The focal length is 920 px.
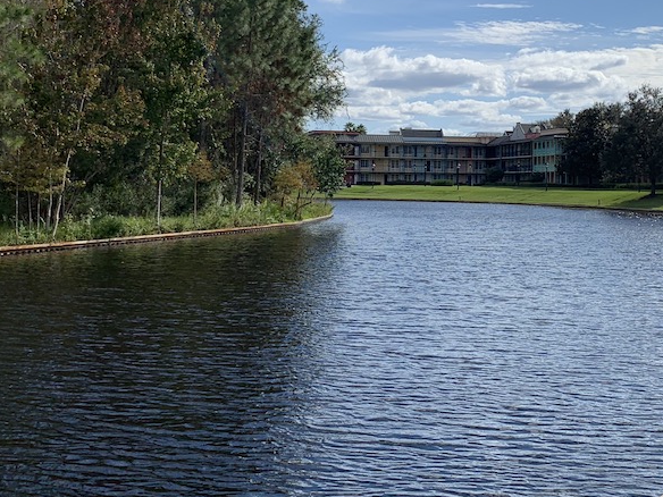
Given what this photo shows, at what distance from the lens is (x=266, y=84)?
5066cm

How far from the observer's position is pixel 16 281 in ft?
84.7

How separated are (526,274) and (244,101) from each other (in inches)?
1010

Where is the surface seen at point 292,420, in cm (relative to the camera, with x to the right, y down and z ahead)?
(-48, 221, 1238)

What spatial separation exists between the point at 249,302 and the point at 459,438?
11917 mm

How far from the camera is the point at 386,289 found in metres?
25.5

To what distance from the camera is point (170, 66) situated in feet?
134

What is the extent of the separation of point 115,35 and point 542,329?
2580 cm

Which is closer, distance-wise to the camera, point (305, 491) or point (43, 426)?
point (305, 491)

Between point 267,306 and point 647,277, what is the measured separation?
12789 millimetres

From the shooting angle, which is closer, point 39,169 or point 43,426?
point 43,426

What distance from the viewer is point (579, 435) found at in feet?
37.4

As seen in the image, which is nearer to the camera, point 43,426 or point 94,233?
point 43,426

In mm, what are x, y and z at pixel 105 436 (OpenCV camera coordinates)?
(-2679, 2221, 11738)

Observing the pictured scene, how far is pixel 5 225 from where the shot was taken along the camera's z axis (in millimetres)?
37268

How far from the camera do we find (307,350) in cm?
1691

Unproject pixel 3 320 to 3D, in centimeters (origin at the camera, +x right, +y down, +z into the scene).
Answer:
(-650, 138, 1960)

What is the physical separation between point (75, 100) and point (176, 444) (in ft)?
93.1

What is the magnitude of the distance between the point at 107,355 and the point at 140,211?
29.6m

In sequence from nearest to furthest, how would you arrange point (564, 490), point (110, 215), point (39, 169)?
point (564, 490)
point (39, 169)
point (110, 215)

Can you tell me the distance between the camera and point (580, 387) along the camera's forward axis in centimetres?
1376

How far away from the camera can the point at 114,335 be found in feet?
59.7

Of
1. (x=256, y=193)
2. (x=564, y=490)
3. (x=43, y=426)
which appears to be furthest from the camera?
(x=256, y=193)
